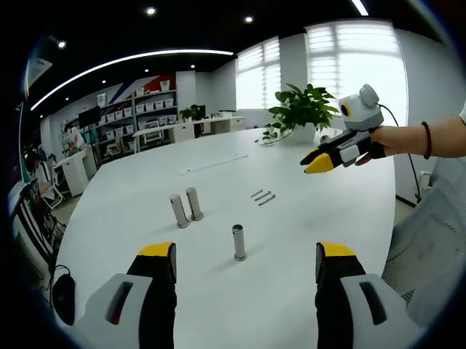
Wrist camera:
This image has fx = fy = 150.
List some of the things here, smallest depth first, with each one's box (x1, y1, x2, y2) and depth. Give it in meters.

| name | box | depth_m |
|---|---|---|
| white desk | [57, 129, 395, 349] | 0.186 |
| silver metal cylinder | [232, 225, 247, 261] | 0.198 |
| silver metal cylinder | [170, 194, 189, 228] | 0.263 |
| silver metal cylinder | [186, 187, 204, 221] | 0.285 |
| green potted plant | [262, 84, 339, 144] | 0.743 |
| white desk | [133, 116, 245, 153] | 2.644 |
| white storage bin | [160, 80, 170, 92] | 3.891 |

